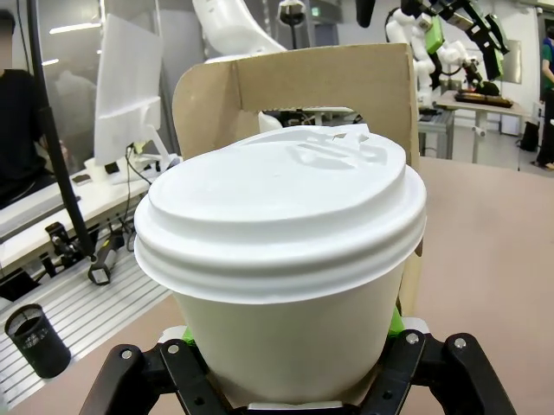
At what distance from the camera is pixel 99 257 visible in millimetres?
628

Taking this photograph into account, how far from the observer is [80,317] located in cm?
50.6

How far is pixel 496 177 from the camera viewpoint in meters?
0.537

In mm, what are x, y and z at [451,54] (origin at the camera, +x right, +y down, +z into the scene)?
(1078, -984, 1566)

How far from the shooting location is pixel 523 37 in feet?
11.856

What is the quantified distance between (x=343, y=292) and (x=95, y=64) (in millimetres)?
3145

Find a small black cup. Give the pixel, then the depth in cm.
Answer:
[35, 342], 34.9 cm

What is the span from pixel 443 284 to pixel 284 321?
291 mm

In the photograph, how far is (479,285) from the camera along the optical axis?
0.282 meters

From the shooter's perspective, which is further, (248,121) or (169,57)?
(169,57)

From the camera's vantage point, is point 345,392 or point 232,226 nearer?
point 232,226

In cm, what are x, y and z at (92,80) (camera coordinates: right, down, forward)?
(-167.6, -121.3, 235.0)

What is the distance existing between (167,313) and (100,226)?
557mm

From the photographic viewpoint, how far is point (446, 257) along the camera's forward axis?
1.110 feet

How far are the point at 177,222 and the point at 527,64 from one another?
6295mm

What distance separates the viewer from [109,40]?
56.0 cm

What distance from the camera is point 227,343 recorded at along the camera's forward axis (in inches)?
2.98

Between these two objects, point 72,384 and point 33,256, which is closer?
point 72,384
